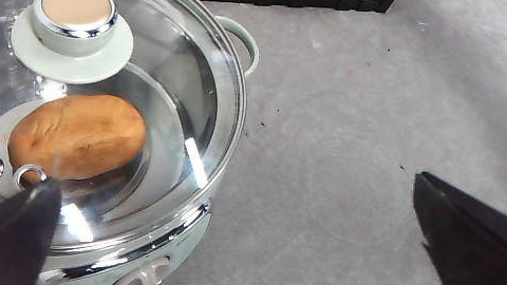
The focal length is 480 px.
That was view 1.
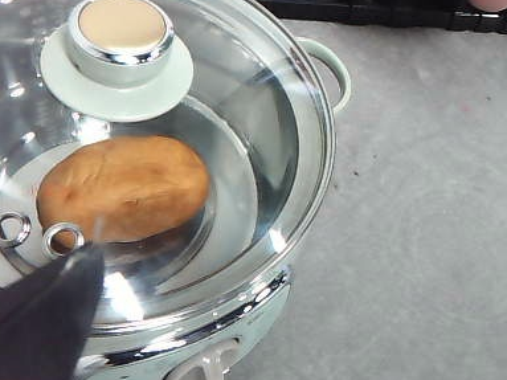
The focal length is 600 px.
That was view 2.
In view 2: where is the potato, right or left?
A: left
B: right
A
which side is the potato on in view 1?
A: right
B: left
B
